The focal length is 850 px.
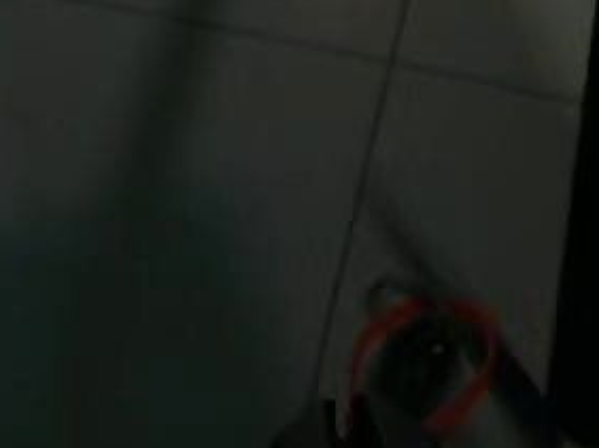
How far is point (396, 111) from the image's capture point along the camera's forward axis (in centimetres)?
86.1

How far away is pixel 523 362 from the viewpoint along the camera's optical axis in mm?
747

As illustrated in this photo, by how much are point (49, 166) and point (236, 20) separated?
0.798 ft

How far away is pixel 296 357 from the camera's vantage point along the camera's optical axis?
0.75 m

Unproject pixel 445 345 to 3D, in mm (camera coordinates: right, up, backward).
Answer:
(130, -109, -758)

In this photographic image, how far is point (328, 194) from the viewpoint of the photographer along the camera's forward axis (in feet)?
2.69

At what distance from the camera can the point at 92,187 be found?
0.82m

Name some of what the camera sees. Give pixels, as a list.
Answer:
- small red ring [428, 357]

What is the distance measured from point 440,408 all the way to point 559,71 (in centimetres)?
37.4

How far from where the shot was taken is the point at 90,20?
89.9cm

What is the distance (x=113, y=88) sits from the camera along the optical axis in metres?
0.87

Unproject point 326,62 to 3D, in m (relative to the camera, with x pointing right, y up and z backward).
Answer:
(0.026, 0.160, -0.884)

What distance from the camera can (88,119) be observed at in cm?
85.2

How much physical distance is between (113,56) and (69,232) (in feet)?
0.64

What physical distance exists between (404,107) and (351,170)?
8.9cm
